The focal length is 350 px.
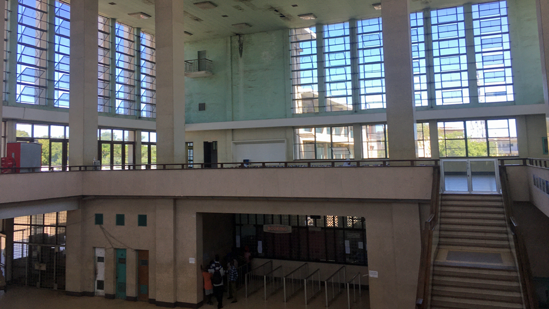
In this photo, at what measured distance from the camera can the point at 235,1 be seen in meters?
18.6

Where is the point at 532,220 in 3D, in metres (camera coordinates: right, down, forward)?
(7.48, 1.92, 10.20)

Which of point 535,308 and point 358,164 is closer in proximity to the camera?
point 535,308

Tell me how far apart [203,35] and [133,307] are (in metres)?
17.2

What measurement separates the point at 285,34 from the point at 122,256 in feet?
52.4

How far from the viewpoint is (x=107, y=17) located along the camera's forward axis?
21141mm

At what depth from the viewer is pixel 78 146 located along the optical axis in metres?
14.5

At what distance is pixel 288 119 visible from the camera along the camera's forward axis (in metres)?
21.3

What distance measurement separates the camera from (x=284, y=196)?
434 inches

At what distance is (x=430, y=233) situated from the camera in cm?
676

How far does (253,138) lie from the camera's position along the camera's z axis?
22.7 meters

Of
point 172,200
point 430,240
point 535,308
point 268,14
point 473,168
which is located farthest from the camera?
point 268,14

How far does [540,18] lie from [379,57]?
447 inches

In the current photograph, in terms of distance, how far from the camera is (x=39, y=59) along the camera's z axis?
18156 millimetres

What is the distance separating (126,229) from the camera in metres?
13.3

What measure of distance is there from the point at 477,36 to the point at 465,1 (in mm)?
1969

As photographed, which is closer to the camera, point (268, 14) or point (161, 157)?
point (161, 157)

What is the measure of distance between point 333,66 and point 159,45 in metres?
10.9

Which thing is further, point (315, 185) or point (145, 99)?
point (145, 99)

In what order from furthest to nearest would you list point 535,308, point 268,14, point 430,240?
1. point 268,14
2. point 430,240
3. point 535,308

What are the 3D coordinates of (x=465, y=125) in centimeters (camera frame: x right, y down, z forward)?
(1024, -157, 1889)

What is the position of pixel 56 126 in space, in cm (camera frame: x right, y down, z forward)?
(-1165, -147, 1883)

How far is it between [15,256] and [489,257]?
1785cm
